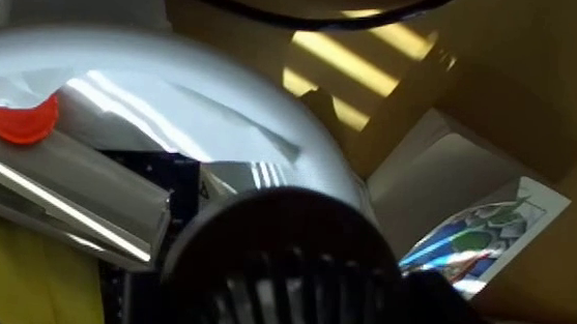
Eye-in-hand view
Point to a red cap, then give the depth in inches. [22, 121], 12.6 inches
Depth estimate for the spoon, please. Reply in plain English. I don't see any spoon in this image.
Does the spot at pixel [217, 11] lie beyond 13 inches of the camera? (Y/N) Y
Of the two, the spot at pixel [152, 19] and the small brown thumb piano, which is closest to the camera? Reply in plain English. I don't see a small brown thumb piano.
Tell me the distance from the camera to the spot at pixel [462, 216]. Reply in plain English. Looks like 20.2 inches.
